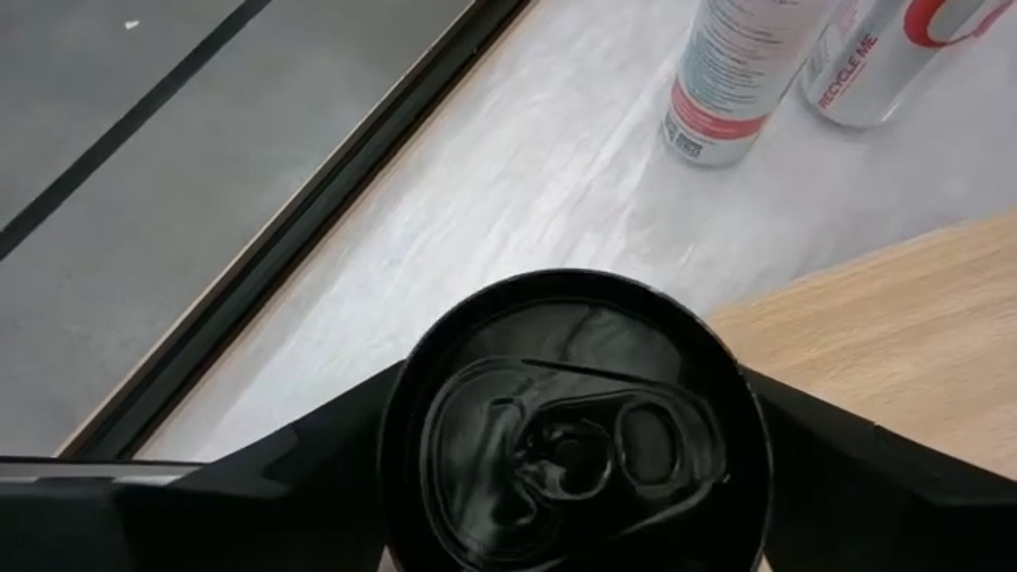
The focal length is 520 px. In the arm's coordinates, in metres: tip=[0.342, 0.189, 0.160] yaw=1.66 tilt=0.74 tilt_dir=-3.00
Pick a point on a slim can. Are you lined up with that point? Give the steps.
Slim can: at (574, 421)
Spot straight below the gripper: (560, 381)
Gap right in the picture ≈ 0.001 m
Gap up in the picture ≈ -0.013 m
Picture right, in the arm's axes = (cos(yaw), sin(yaw)) = (cos(1.66), sin(1.66)) = (-0.089, 0.996)
Picture up, in the arm's axes = (-sin(yaw), cos(yaw)) = (-0.996, -0.089)
Move = gap right * picture right + gap up * picture up = 0.001 * (-0.089, 0.996) + (-0.013) * (-0.996, -0.089) = (0.013, 0.002) m
Goal = tip + move = (0.342, 0.189) + (0.013, 0.002) = (0.355, 0.191) m
Length of the move = sqrt(0.013^2 + 0.002^2) = 0.013 m
Lined up (within 0.02 m)? 0.013 < 0.02, so yes
